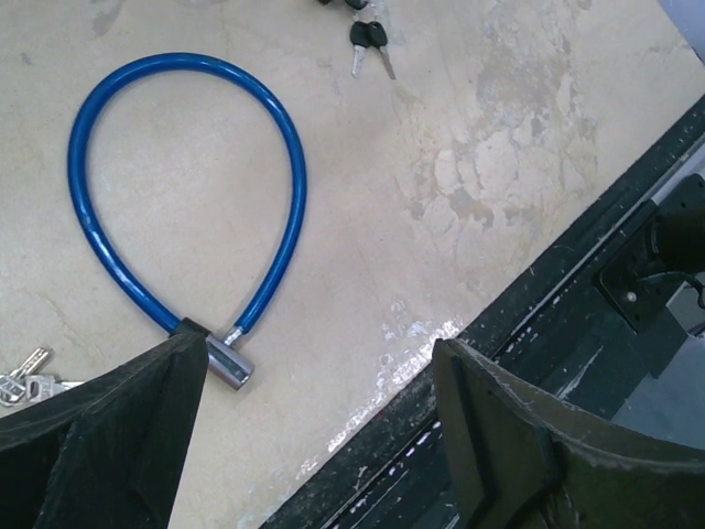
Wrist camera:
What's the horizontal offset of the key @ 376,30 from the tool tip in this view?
3.9 centimeters right

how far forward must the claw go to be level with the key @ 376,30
36.5 centimeters

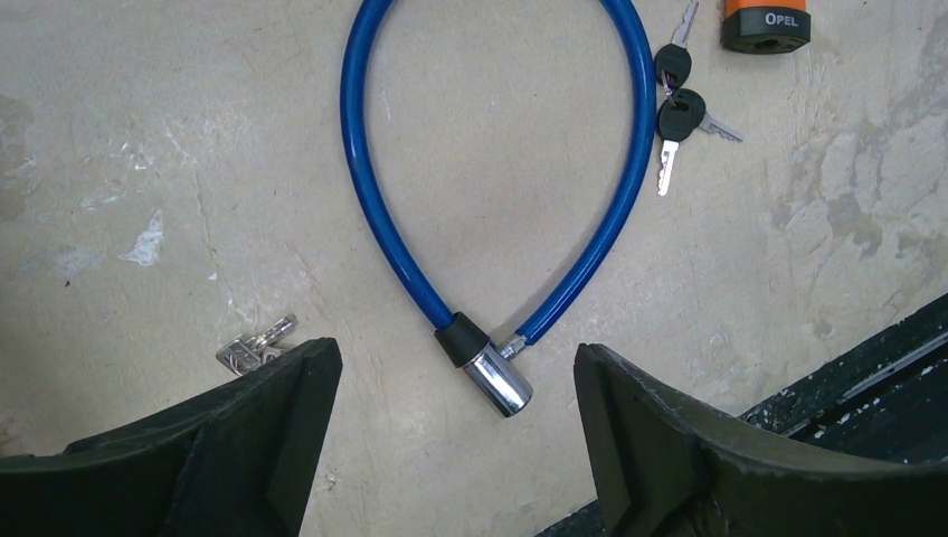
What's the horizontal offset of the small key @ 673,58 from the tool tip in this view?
11.8 centimeters right

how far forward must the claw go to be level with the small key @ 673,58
19.1 centimeters

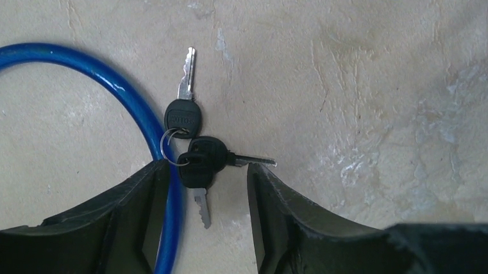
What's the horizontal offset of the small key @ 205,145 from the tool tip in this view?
0.2 centimeters left

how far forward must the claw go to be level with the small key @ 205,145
1.9 centimeters

